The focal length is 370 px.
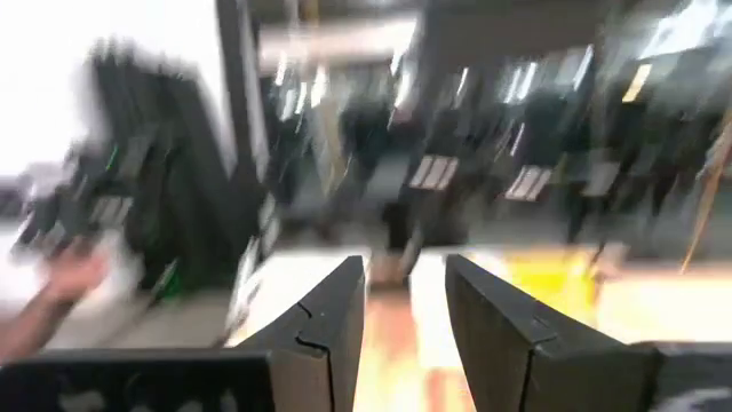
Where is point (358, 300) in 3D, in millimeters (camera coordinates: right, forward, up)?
(-3, 82, -21)

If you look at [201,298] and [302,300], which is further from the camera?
[201,298]

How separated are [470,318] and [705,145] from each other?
279.4 cm

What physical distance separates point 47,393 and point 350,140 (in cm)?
342.7

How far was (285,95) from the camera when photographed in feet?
11.219

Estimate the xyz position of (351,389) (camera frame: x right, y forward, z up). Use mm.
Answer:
(-5, 80, -40)

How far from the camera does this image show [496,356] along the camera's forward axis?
0.071 m

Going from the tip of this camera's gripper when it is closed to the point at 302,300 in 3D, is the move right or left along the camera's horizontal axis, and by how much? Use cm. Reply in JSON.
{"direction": "left", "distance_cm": 2.5}

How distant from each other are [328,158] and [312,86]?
0.665m

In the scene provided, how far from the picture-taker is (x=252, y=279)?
66.8 centimetres

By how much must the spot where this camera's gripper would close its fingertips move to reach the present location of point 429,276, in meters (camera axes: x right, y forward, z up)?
(0.100, 0.624, -0.120)

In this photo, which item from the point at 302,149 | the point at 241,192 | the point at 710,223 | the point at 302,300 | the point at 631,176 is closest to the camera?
the point at 302,300

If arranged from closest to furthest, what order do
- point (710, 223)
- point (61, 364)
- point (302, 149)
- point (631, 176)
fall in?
point (61, 364)
point (631, 176)
point (710, 223)
point (302, 149)

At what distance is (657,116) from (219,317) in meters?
2.520

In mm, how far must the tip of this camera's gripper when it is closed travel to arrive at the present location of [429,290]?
647

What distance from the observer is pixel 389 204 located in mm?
1123

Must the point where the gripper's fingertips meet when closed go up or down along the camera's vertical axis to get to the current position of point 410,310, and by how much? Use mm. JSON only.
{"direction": "down", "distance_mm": 167}

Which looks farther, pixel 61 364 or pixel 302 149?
pixel 302 149

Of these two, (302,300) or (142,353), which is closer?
(142,353)

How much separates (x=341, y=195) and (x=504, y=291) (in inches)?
44.11

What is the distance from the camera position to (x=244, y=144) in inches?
27.37

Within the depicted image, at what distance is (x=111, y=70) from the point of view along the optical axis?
883 mm

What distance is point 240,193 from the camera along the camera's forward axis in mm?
715

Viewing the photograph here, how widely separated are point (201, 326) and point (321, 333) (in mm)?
681

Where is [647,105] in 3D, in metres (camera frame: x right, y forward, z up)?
(1.588, 2.123, 0.583)

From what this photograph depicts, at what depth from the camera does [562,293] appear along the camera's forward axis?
0.660m

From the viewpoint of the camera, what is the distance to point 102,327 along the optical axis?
0.659m
